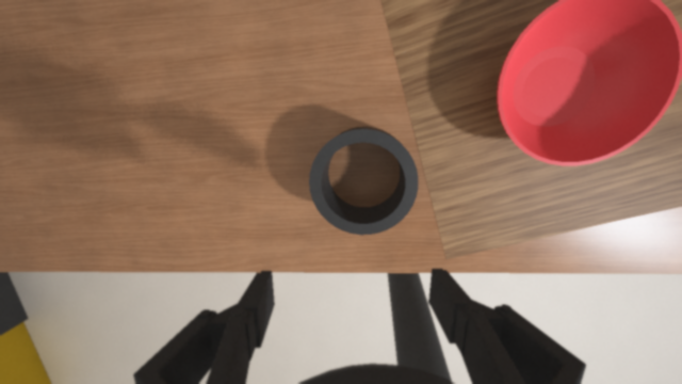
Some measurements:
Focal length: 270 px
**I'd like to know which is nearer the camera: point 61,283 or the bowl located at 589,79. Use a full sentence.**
Of point 61,283 and the bowl located at 589,79, the lower depth value goes to the bowl located at 589,79.

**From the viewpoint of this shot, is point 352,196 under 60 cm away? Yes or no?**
yes

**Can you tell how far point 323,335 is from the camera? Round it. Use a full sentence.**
Point 323,335 is at a depth of 122 cm.

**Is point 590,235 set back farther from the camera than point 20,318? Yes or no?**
no

